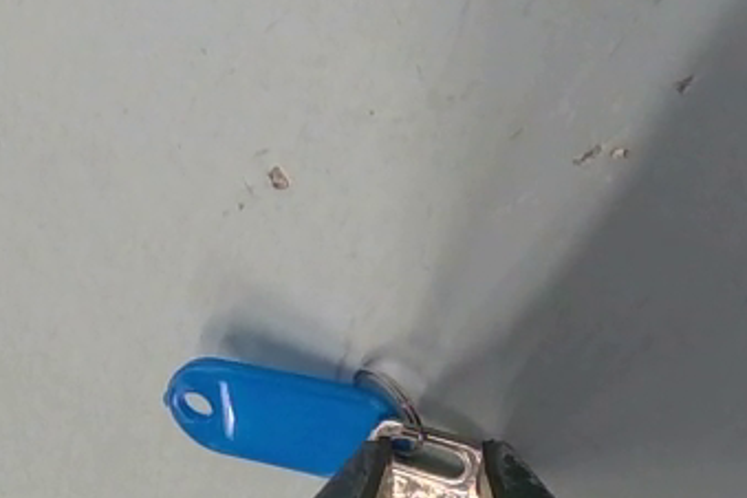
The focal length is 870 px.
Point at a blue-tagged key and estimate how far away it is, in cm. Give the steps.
Position in the image: (272, 417)
Endpoints: (270, 463), (288, 374)
Apparent span = √((288 - 270)² + (463 - 374)²) = 91 px
True span ≈ 1.9 cm
Depth = focal length · true span / apparent span = 870 · 1.9 / 91 = 18.2 cm
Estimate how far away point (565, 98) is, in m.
0.125
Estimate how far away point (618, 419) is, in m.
0.142
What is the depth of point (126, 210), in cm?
17.5
